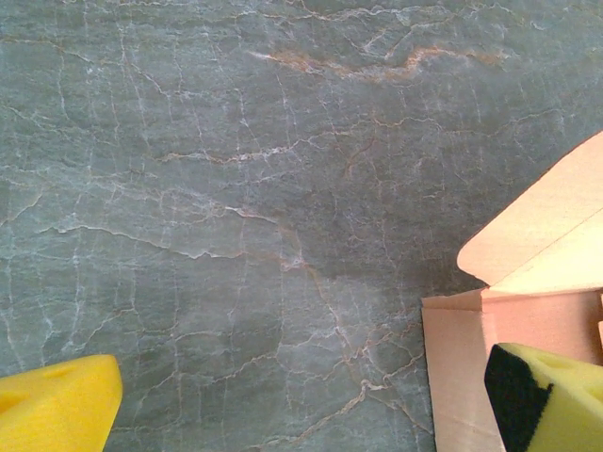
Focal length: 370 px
Would you say the point at (431, 18) lies more than 22 inches from where the camera is? -> No
Find the real distance, not the image one, between the point at (308, 22) and the point at (253, 426). -> 7.8 inches
how far away is the point at (322, 246) from the camera in this shot -> 6.9 inches
In terms of distance to the camera, which is greater: the point at (253, 426) or the point at (308, 22)? -> The point at (308, 22)
What's the range from the camera to the point at (474, 345)? -> 6.2 inches
How far are the point at (322, 246) and the point at (86, 157) from each other? -> 4.2 inches
Distance from the point at (431, 18) to the point at (474, 345)? -> 7.7 inches
From this vantage point, how far off is the point at (86, 157)? -> 5.7 inches
